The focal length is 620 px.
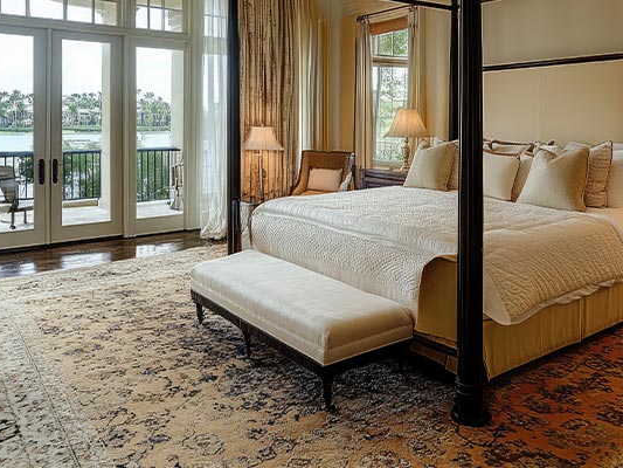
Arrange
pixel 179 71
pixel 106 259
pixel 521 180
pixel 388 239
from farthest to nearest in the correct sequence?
pixel 179 71, pixel 106 259, pixel 521 180, pixel 388 239

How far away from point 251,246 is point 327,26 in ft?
13.2

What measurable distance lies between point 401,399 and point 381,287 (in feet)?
2.10

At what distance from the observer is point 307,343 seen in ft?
9.49

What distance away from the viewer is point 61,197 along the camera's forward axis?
6.52 metres

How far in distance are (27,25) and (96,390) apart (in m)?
4.50

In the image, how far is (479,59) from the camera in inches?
106

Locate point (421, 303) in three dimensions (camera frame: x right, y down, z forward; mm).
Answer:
(553, 352, 3154)

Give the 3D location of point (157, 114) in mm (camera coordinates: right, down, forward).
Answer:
(-1797, -1395, 7097)

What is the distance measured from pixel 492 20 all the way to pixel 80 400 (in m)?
4.83

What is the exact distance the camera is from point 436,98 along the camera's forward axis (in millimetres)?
6411

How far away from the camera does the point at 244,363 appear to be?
11.2ft

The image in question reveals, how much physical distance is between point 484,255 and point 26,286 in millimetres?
3663

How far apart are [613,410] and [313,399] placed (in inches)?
54.8

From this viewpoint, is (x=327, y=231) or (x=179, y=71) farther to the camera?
(x=179, y=71)

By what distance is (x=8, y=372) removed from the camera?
10.5 ft

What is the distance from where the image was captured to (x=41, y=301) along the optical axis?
450cm

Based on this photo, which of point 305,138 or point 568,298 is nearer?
point 568,298

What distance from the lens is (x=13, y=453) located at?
238 cm

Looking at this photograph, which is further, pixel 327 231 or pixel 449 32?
pixel 449 32

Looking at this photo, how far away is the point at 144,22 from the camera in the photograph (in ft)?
22.6

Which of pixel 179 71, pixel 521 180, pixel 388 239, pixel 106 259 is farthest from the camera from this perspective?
pixel 179 71

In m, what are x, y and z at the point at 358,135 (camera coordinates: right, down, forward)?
(0.54, -1.16, 7.27)
